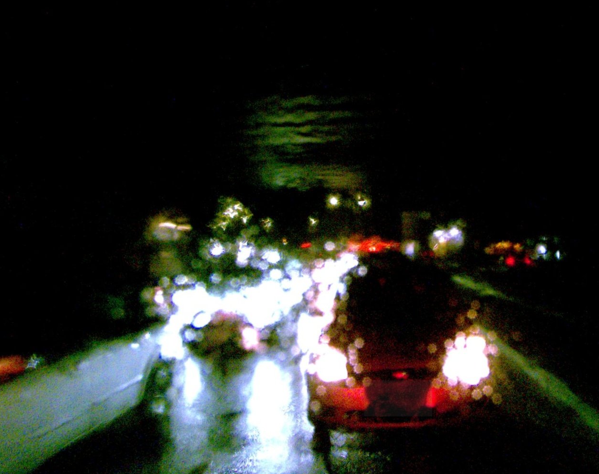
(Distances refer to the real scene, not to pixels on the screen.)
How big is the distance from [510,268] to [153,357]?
24.4m

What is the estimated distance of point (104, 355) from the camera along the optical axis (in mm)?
4083

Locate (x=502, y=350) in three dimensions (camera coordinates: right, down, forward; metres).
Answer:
(3.10, 1.74, 6.12)

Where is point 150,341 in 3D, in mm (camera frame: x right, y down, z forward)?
(-1408, 1033, 4721)

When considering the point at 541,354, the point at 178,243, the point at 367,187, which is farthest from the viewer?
the point at 178,243

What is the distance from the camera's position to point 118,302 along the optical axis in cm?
461

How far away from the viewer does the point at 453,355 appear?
3549 mm

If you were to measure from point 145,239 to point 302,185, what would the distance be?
26.0 ft

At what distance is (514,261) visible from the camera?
91.6 feet

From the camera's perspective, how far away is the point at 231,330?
28.1 feet

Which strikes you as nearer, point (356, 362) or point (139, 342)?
point (356, 362)

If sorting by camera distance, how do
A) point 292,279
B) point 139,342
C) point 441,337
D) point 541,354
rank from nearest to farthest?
1. point 441,337
2. point 139,342
3. point 541,354
4. point 292,279

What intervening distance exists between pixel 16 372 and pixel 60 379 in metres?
0.54

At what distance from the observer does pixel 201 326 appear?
28.3ft

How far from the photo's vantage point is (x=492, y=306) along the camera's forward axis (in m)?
10.8

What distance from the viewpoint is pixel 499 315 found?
919 centimetres

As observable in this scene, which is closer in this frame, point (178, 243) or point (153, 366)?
point (153, 366)

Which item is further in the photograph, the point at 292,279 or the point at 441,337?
the point at 292,279

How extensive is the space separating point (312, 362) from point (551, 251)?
60.5 m

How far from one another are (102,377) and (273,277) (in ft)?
20.7

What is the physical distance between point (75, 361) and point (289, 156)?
12.6 metres

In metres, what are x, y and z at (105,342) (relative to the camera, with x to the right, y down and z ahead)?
(-1.64, 0.93, 4.30)

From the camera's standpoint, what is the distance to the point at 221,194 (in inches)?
1001
